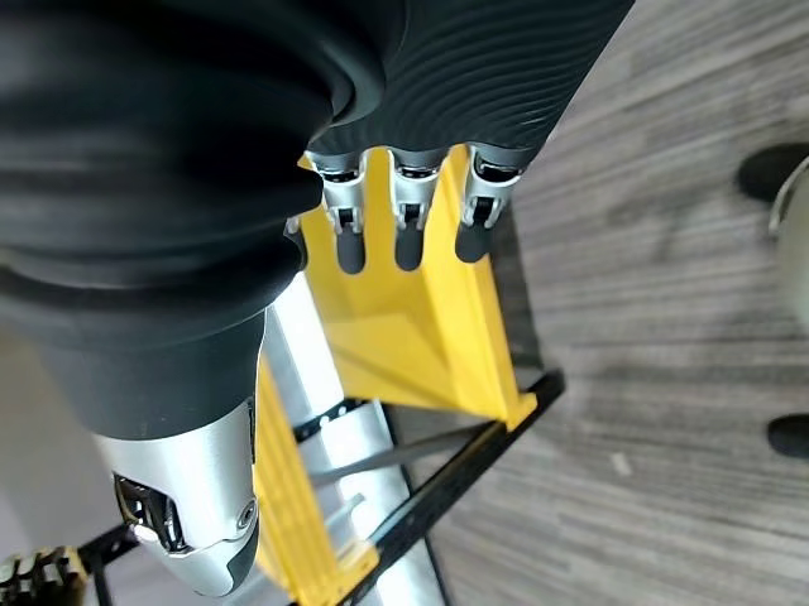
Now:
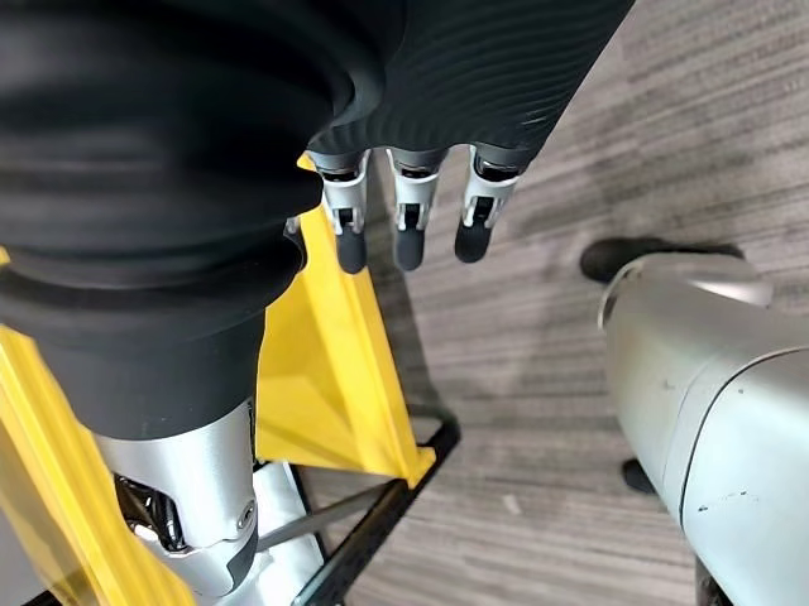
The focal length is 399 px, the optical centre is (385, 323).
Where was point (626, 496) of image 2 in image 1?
[768, 461]
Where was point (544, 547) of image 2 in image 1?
[656, 512]
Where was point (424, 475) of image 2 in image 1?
[523, 420]
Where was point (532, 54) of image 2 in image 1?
on the gripper
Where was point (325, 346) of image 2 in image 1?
[426, 281]
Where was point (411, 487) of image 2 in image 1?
[510, 430]
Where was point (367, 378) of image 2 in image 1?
[469, 312]
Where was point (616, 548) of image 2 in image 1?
[747, 519]
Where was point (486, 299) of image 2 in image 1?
[608, 232]
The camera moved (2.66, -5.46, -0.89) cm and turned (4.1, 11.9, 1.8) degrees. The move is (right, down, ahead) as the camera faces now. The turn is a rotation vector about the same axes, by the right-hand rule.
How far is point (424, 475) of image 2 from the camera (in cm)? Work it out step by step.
Match in image 1: (523, 420)
Lens distortion: small
With the camera's turn undone = (523, 420) rotated by (-4.1, -11.9, -1.8) degrees = (440, 442)
Parallax in y = 442 − 475 = -33 px
Pixels from centre = 442 − 323 = 119 px
Depth = (focal length × move down − pixels from centre × move ahead) ÷ parallax = (399 × (-5.46) − 119 × (-0.89)) ÷ (-33) = (-2178.54 − (-105.91)) ÷ (-33) = -2072.63 ÷ (-33) = 62.8 cm
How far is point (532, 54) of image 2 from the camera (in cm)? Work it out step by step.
Match in image 1: it moves with the camera, so can't triangulate
Depth ≈ 7.8 cm
